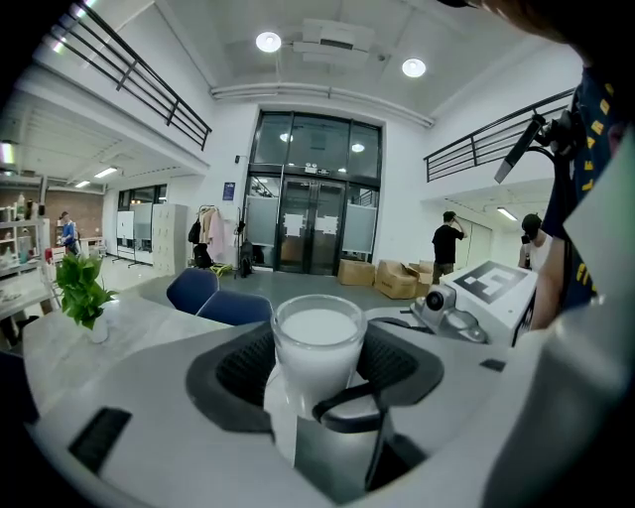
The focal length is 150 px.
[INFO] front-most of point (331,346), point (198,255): Point (331,346)
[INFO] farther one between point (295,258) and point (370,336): Point (295,258)
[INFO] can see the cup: 1
